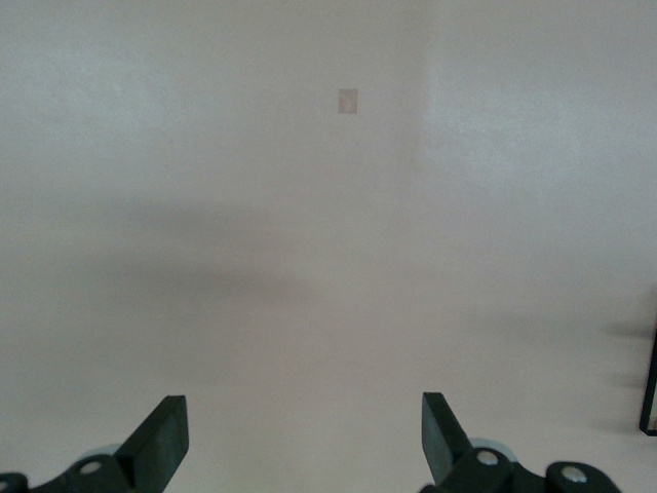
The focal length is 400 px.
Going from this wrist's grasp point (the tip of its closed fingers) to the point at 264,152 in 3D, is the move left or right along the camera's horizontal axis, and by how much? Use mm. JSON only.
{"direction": "left", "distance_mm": 78}

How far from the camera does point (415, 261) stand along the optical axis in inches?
21.34

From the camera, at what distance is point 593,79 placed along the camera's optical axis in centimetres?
48.7

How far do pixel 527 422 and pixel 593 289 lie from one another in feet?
0.718

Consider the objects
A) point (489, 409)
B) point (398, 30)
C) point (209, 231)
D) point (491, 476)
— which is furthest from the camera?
point (489, 409)

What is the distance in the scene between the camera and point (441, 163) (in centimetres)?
51.4

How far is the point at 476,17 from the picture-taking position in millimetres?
477

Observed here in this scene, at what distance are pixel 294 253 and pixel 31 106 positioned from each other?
0.393 m

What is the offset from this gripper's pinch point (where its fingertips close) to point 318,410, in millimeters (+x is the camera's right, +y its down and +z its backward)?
(-9, 176, -429)

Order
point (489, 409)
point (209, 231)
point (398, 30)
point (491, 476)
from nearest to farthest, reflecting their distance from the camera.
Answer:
1. point (491, 476)
2. point (398, 30)
3. point (209, 231)
4. point (489, 409)

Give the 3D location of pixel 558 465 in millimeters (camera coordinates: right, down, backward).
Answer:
(57, 53, -98)

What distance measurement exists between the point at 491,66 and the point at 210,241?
1.398 feet

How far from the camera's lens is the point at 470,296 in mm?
550

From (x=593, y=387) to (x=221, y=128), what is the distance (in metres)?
0.636

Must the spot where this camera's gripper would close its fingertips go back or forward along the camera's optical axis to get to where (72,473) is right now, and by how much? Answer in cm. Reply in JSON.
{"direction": "back", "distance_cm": 6.3}

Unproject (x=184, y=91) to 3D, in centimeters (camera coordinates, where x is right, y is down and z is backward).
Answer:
(-18.9, -20.4, -50.6)

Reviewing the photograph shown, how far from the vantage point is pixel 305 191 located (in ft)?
1.731

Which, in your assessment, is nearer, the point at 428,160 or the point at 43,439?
the point at 428,160

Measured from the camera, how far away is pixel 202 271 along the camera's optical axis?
1.820ft

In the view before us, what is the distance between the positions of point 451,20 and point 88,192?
0.519 meters

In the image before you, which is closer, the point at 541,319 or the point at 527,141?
the point at 527,141

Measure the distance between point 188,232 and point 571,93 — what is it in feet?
1.727

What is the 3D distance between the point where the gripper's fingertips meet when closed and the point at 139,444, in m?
0.067

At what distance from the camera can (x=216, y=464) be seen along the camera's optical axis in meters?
0.619

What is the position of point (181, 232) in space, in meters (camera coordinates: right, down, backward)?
(-0.206, -0.025, -0.544)

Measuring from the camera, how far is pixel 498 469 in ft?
0.324

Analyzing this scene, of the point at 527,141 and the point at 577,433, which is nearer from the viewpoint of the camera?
the point at 527,141
